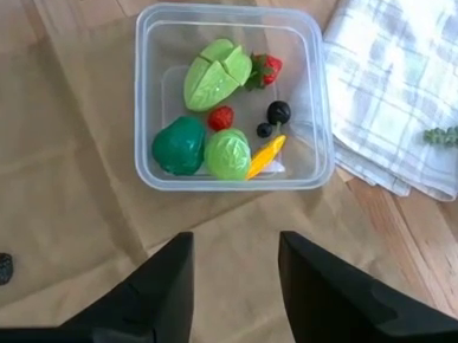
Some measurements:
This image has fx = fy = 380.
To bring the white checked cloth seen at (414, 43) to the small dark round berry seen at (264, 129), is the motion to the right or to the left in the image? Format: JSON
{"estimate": "left"}
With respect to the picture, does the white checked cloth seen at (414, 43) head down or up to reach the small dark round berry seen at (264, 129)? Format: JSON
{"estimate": "down"}
